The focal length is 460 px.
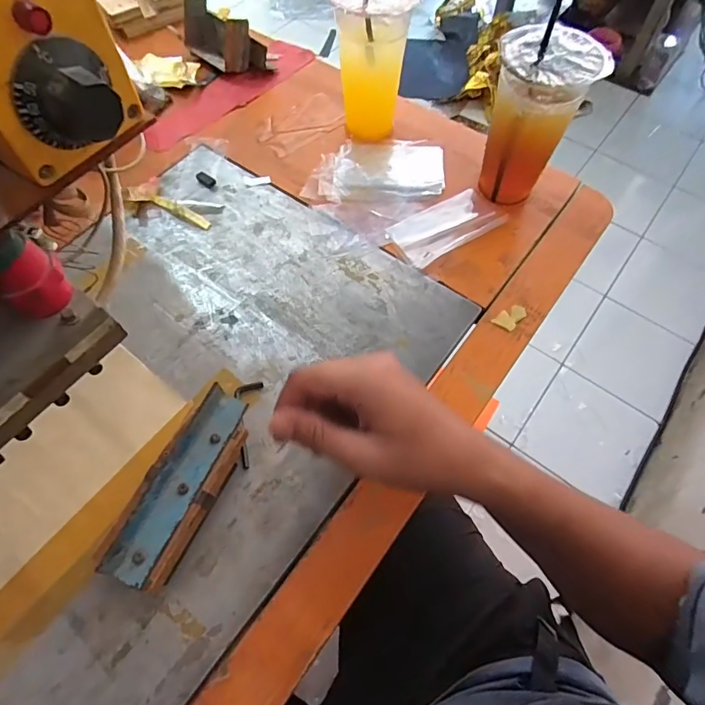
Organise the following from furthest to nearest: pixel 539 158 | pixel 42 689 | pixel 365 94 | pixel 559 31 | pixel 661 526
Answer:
1. pixel 661 526
2. pixel 365 94
3. pixel 539 158
4. pixel 559 31
5. pixel 42 689

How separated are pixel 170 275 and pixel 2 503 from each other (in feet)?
0.812

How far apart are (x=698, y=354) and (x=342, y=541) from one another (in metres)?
1.417

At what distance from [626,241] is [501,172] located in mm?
1385

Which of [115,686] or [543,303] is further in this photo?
[543,303]

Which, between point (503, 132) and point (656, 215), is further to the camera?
point (656, 215)

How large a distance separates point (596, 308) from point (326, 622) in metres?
1.431

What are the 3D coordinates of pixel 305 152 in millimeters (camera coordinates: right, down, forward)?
(-57, -243, 557)

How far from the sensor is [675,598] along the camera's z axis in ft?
1.016

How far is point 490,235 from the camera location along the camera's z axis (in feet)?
1.624

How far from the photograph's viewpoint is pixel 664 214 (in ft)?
5.601

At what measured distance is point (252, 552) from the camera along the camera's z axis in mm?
351

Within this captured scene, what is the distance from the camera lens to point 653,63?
2.046 metres

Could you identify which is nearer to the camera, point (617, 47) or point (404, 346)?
point (404, 346)

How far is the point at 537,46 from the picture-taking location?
15.80 inches

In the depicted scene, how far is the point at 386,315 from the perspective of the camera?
447 mm

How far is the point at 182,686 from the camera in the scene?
312mm

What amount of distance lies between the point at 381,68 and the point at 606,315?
4.029 feet

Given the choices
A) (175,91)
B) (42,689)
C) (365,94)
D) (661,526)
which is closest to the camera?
(42,689)

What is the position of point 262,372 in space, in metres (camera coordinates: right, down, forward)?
(-0.083, 0.018, 0.419)

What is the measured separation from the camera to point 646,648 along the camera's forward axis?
0.348 m

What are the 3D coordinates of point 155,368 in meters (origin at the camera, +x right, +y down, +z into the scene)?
(-0.182, 0.015, 0.424)

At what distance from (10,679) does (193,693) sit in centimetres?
12.9
